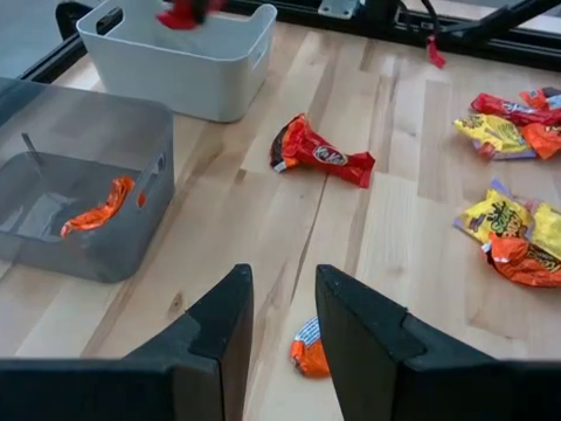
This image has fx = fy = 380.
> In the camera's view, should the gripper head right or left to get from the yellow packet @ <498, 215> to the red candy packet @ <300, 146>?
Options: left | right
left
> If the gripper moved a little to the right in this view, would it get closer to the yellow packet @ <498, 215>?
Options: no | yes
yes
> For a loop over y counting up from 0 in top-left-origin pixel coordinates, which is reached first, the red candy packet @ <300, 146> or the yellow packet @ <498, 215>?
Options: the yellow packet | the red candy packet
the red candy packet
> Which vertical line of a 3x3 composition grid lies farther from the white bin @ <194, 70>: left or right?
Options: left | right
right
